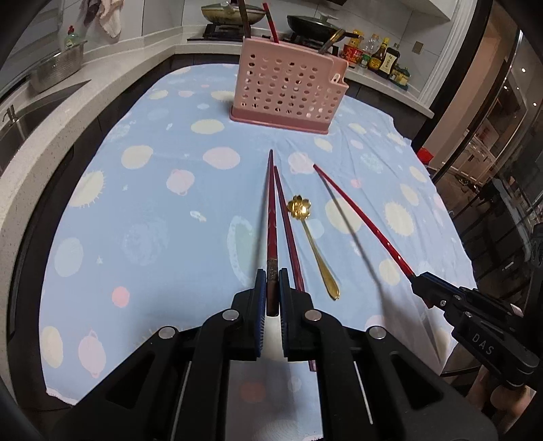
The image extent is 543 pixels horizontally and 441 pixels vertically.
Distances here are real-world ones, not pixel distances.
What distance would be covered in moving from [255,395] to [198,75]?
61.9 centimetres

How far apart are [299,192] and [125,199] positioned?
210 mm

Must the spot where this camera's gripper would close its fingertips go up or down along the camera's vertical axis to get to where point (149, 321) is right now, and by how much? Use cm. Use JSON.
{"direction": "down", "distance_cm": 5.0}

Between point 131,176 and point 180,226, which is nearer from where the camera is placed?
point 180,226

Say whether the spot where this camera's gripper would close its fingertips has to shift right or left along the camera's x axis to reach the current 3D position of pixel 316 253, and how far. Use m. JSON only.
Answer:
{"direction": "right", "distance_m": 0.047}

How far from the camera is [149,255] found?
170mm

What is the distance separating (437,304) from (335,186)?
0.198m

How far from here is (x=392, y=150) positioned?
41.0 cm

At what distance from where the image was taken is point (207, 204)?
21.6cm

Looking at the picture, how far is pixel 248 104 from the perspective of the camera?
0.993ft

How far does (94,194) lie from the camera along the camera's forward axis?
18.8 cm

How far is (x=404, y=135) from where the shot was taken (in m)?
0.976

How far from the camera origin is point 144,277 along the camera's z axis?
0.158m

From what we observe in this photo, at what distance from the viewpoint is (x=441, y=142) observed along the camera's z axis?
1.667 metres

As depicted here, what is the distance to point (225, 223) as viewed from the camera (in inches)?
8.21

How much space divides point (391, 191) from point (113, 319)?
409mm

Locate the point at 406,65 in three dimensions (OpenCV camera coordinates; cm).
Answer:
(91.4, -104.9, 89.4)

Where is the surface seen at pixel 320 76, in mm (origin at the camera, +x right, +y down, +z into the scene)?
(75, -224, 264)

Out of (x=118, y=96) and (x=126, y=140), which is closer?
(x=126, y=140)

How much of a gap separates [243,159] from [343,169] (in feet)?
0.514

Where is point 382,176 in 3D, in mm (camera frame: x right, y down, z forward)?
(197, -77, 329)

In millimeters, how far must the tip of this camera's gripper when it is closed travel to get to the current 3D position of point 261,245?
75

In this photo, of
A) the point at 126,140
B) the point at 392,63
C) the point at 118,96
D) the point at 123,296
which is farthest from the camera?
the point at 392,63

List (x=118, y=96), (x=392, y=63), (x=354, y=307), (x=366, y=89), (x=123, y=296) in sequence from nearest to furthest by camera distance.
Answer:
(x=123, y=296)
(x=354, y=307)
(x=118, y=96)
(x=366, y=89)
(x=392, y=63)

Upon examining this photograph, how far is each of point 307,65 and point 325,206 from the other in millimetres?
216

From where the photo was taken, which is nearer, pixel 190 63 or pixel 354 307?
pixel 354 307

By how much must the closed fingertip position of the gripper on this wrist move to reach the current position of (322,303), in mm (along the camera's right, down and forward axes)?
(48, 44, 51)
